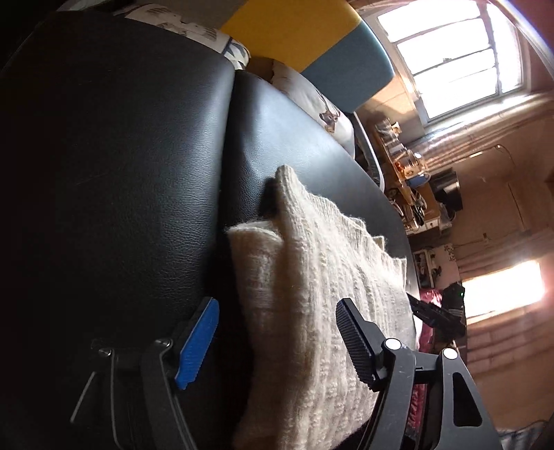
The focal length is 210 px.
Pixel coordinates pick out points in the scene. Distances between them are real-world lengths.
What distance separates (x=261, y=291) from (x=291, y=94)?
0.703m

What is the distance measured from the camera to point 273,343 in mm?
126

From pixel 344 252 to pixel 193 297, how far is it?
0.482 ft

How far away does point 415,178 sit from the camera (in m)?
1.633

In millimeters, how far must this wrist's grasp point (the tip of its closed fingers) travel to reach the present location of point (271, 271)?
18

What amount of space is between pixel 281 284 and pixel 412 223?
1.959 meters

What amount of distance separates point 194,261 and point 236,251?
0.031m

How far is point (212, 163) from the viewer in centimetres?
17.2

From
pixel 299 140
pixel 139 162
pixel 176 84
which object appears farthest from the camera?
pixel 299 140

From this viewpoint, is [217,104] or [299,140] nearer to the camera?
[217,104]

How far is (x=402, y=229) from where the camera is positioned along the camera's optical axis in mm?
769

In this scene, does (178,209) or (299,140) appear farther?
(299,140)

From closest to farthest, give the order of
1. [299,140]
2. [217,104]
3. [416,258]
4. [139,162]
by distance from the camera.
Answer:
[139,162] < [217,104] < [299,140] < [416,258]

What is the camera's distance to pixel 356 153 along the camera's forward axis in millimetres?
918

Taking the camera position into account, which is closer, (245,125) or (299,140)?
(245,125)

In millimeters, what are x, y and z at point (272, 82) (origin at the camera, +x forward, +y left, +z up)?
(604, 15, 573)

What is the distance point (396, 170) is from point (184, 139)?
4.401 feet

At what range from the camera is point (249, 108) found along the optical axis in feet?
0.786

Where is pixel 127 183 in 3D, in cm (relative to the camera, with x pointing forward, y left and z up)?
(11.3, 10.0, 4.0)

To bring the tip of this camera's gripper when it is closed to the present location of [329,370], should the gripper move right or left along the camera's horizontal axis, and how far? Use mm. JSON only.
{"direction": "right", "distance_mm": 37}

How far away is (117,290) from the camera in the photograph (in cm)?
9.4

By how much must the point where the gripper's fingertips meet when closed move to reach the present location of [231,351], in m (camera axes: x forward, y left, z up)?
(0.005, 0.032, -0.043)

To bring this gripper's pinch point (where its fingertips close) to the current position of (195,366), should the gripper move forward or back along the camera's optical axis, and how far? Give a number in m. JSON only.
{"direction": "back", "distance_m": 0.050}

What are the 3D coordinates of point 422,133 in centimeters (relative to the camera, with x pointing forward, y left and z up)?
(130.1, -123.5, 92.4)

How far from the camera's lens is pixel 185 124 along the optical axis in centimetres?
15.9

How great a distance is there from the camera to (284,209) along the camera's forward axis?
0.171 meters

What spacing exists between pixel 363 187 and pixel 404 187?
1.059 m
